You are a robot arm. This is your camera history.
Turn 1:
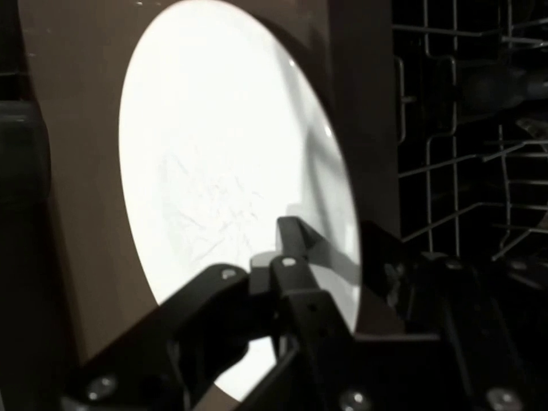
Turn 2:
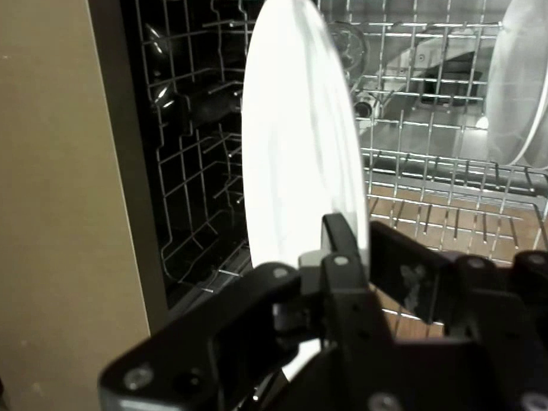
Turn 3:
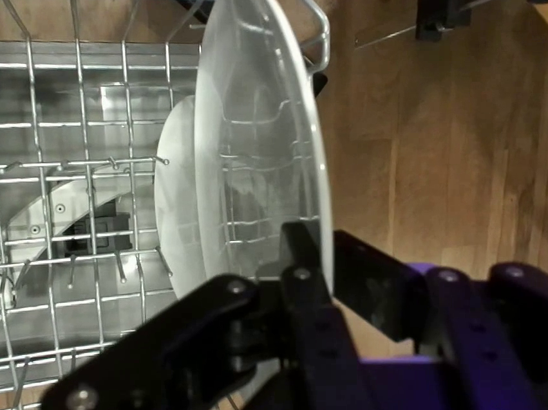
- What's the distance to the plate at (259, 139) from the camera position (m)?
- approximately 0.208 m
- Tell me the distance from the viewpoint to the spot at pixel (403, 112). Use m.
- approximately 1.224 m
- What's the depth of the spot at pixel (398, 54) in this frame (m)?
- approximately 1.193 m
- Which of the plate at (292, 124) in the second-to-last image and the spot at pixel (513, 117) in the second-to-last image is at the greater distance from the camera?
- the spot at pixel (513, 117) in the second-to-last image
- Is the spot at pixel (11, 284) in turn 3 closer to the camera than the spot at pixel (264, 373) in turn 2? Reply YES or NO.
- NO
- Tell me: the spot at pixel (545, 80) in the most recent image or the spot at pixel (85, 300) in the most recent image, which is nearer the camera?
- the spot at pixel (85, 300) in the most recent image
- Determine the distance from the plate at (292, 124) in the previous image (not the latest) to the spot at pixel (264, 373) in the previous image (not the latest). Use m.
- approximately 0.127 m
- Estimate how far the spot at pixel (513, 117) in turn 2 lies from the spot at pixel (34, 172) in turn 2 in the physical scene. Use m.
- approximately 0.547 m
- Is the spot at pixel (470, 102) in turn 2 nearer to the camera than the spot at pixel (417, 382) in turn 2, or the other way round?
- the spot at pixel (417, 382) in turn 2
